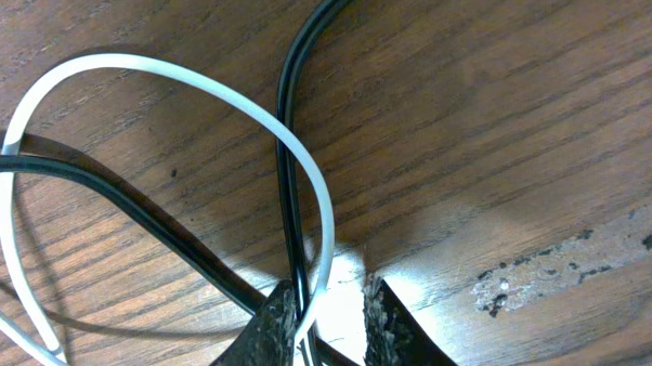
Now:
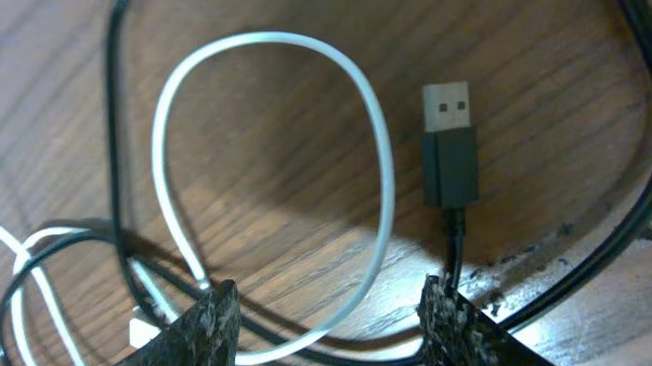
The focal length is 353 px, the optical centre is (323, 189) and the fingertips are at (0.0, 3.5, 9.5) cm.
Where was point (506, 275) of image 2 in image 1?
[515, 277]
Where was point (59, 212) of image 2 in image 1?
out of view
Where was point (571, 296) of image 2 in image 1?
[569, 297]
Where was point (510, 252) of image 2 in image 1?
[526, 254]
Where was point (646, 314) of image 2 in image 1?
[627, 314]
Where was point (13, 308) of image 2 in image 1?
out of view
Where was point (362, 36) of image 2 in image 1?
out of view
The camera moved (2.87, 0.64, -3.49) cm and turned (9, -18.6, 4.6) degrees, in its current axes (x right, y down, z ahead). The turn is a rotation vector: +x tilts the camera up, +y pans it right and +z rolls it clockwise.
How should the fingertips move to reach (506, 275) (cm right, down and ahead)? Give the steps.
Same point in image 1: (515, 277)
Lens distortion: small
Corrected for the turn = (515, 277) rotated by (-9, 18.6, -4.6) degrees = (737, 350)
Disparity in x = 737 − 506 = 231 px
Pixels from centre = 737 − 323 = 414 px
Depth = (focal length × move right − pixels from centre × move ahead) ÷ disparity = (353 × 2.87 − 414 × (-3.49)) ÷ 231 = (1013.11 − (-1444.86)) ÷ 231 = 2457.97 ÷ 231 = 10.6 cm
Right of the camera = (x − centre x) × depth ÷ focal length = (506 − 323) × 10.6 ÷ 353 = 5.5 cm
Down from the camera = (y − centre y) × depth ÷ focal length = (275 − 189) × 10.6 ÷ 353 = 2.6 cm
Offset = (right, down, depth) − fingertips = (5.5, 2.6, 10.6) − (0.0, 3.5, 9.5) = (5.5, -0.9, 1.1) cm
Between the fingers? no
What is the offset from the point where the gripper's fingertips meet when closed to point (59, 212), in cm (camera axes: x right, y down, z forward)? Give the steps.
Same point in image 1: out of view, so can't triangulate
Depth ≈ 16.5 cm
Right of the camera ≈ -12.6 cm
Down from the camera ≈ 1.1 cm
Offset = (right, down, depth) − fingertips = (-12.6, 1.1, 16.5) − (0.0, 3.5, 9.5) = (-12.6, -2.4, 7.0) cm
Between the fingers? no
